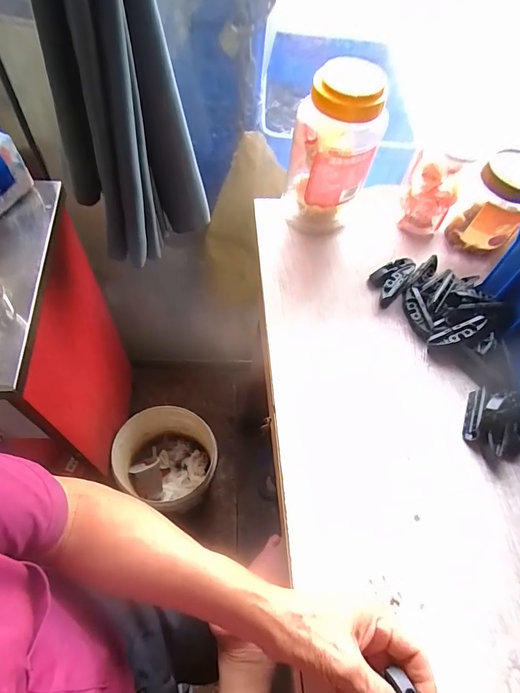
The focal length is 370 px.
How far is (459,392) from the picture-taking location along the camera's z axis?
0.463 meters

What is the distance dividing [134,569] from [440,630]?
0.291m

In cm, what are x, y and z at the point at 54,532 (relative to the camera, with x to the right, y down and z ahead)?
(-18.5, 16.9, 28.7)

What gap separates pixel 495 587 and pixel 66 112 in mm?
842

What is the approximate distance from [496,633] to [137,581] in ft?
1.114

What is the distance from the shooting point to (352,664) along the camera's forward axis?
213 mm

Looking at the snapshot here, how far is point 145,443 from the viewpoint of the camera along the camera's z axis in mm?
1071

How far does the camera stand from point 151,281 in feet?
4.079

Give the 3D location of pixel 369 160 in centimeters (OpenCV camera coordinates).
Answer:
(13.5, -22.0, 54.3)

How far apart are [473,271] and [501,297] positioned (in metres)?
0.108

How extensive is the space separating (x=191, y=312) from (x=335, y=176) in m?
0.793

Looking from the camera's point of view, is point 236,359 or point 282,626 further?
point 236,359

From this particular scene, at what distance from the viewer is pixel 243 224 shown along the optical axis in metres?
1.041

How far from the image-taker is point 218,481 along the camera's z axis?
109.1 cm

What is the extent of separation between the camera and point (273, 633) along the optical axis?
23.3 cm

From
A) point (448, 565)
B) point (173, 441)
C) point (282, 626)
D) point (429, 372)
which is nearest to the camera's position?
point (282, 626)

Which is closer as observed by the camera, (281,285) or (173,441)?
(281,285)

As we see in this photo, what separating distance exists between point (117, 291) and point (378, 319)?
982 millimetres

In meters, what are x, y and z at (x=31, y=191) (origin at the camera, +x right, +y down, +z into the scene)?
(-0.410, -0.255, 0.700)

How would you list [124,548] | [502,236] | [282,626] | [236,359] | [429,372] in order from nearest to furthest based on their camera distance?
[282,626]
[124,548]
[429,372]
[502,236]
[236,359]

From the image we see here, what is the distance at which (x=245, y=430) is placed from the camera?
3.900ft

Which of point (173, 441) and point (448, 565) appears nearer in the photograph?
point (448, 565)

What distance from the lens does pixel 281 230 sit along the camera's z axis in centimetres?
59.7
